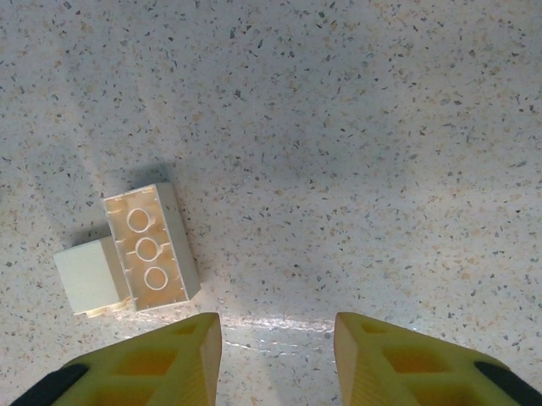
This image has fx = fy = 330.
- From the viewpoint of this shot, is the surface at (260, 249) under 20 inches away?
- Yep
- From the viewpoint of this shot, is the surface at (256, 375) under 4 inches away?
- Nope
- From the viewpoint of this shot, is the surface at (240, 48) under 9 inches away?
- Yep
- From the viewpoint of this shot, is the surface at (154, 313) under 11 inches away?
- Yep
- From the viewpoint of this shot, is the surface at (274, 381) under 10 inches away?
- Yep
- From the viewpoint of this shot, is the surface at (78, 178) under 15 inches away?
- Yep
